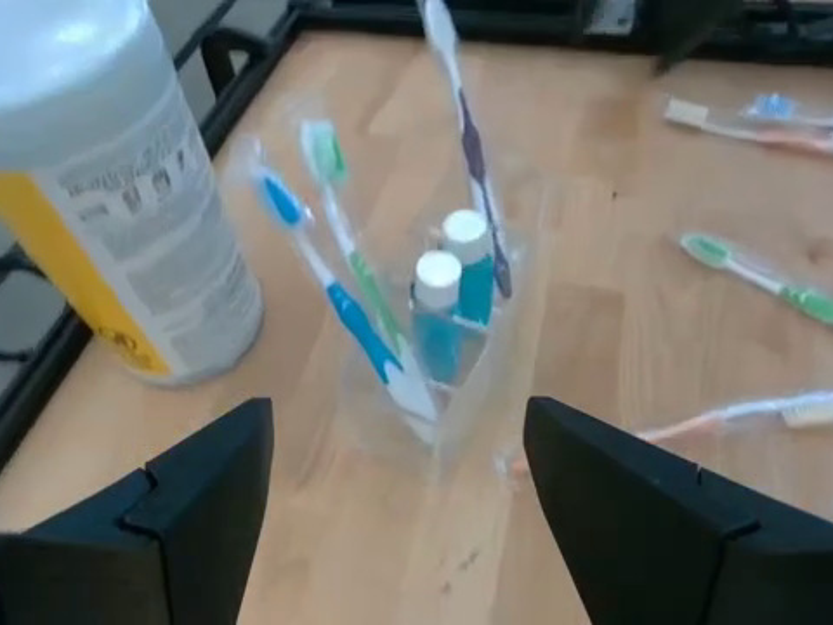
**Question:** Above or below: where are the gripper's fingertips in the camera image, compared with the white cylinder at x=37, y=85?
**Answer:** The gripper's fingertips appear below the white cylinder at x=37, y=85 in the camera image.

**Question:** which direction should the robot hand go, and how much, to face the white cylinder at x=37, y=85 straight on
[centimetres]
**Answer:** To center the white cylinder at x=37, y=85 on the tool axis, the gripper moves 12.2 centimeters left and 6.6 centimeters up.

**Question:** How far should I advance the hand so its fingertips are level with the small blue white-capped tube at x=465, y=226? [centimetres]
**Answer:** The fingertips would draw even with the small blue white-capped tube at x=465, y=226 after a forward move of 19.3 centimeters.

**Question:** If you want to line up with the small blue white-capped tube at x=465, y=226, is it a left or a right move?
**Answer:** The small blue white-capped tube at x=465, y=226 is positioned to the gripper's right.

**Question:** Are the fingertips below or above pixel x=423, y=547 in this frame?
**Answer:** In the frame, the fingertips are above pixel x=423, y=547.

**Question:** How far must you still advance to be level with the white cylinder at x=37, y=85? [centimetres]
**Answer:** Ignoring sideways offset, the white cylinder at x=37, y=85 is ahead of the fingertips along the approach axis by 12.2 centimeters.

